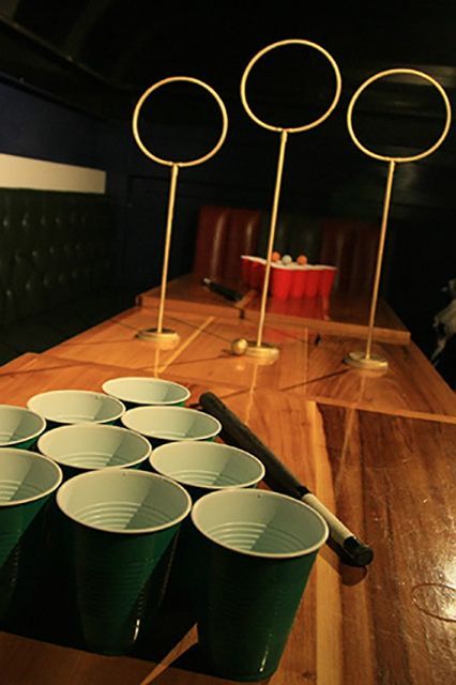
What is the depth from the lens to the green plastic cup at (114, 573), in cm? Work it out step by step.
Edges: (123, 468), (123, 652)
Real size parallel to the image plane ≈ 15.8 cm
Apparent size = 652 - 468 = 184 px
Focal length ≈ 690 px
Depth = focal length · real size / apparent size = 690 · 15.8 / 184 = 59.2 cm
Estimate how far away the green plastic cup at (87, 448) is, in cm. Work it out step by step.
Edges: (43, 455), (144, 437)
Real size parallel to the image plane ≈ 12.0 cm
Apparent size = √((144 - 43)² + (455 - 437)²) = 103 px
Depth = focal length · real size / apparent size = 690 · 12.0 / 103 = 80.4 cm
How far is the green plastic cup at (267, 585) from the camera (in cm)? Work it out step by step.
Edges: (259, 488), (259, 682)
Real size parallel to the image plane ≈ 16.4 cm
Apparent size = 682 - 488 = 194 px
Depth = focal length · real size / apparent size = 690 · 16.4 / 194 = 58.3 cm
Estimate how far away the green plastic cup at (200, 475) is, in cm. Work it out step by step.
Edges: (152, 468), (264, 468)
Real size parallel to the image plane ≈ 12.9 cm
Apparent size = 264 - 152 = 112 px
Depth = focal length · real size / apparent size = 690 · 12.9 / 112 = 79.5 cm
